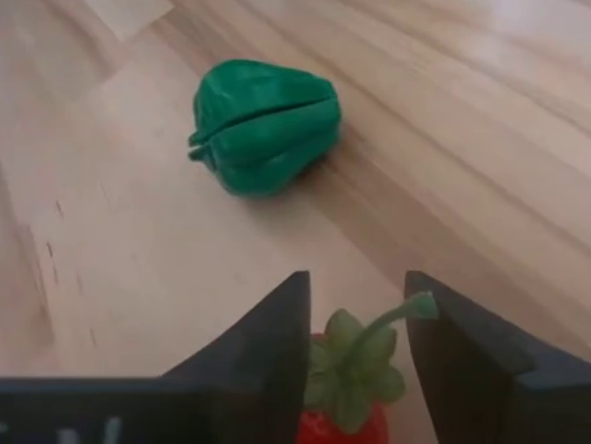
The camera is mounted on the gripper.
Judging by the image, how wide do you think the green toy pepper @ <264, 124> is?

Around 53 mm.

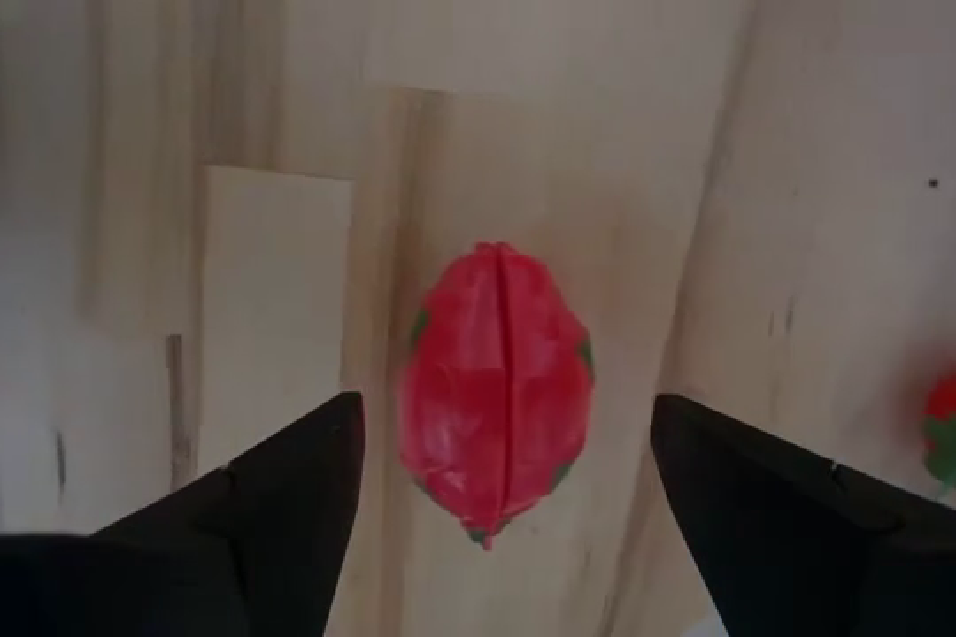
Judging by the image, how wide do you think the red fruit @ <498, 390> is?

Around 52 mm.

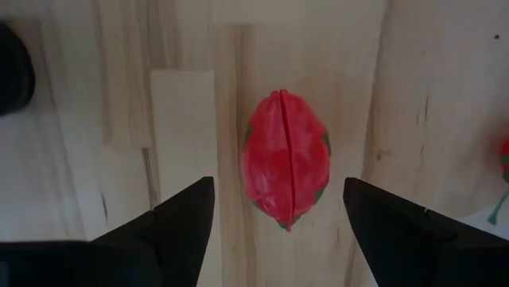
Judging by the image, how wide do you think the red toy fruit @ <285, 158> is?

Around 47 mm.

